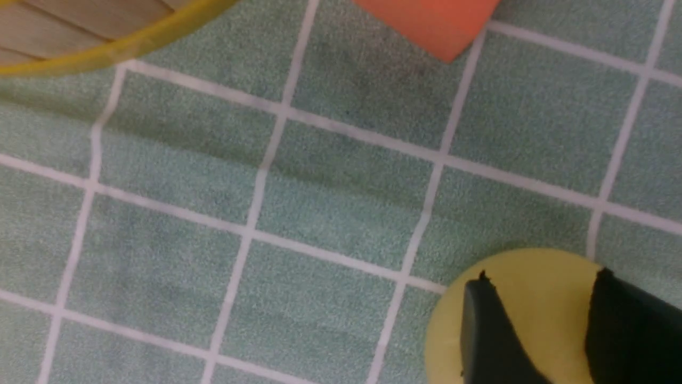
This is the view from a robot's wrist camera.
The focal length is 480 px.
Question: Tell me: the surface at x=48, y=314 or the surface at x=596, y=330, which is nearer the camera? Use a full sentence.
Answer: Of the two, the surface at x=48, y=314 and the surface at x=596, y=330, the one nearest the camera is the surface at x=596, y=330.

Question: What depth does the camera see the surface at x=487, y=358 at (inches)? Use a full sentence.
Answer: Seen from the camera, the surface at x=487, y=358 lies at a depth of 3.3 inches.

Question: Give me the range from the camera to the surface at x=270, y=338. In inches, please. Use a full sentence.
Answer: In this image, the depth of the surface at x=270, y=338 is roughly 6.1 inches.

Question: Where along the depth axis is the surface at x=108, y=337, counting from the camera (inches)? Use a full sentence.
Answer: Measured from the camera, the surface at x=108, y=337 is 6.2 inches away.

